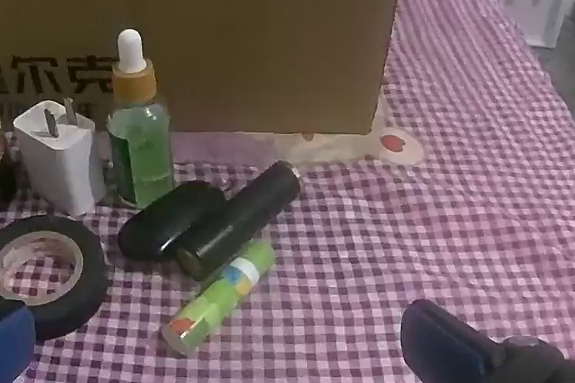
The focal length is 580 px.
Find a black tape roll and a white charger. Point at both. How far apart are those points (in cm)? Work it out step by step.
Black tape roll: pixel (40, 268), depth ≈ 26.6 cm
White charger: pixel (63, 156), depth ≈ 27.0 cm
Difference across the image ≈ 5.5 cm
Depth difference = 27.0 - 26.6 = 0.4 cm
Distance = √(difference across the image² + depth difference²) = √(5.5² + 0.4²) = 5.5 cm
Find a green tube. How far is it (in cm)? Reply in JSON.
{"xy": [221, 298], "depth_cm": 24.2}
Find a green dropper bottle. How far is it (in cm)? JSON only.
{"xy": [138, 137], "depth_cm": 27.1}
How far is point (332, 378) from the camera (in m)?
0.22
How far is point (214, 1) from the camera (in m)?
0.29
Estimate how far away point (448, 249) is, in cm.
27.8
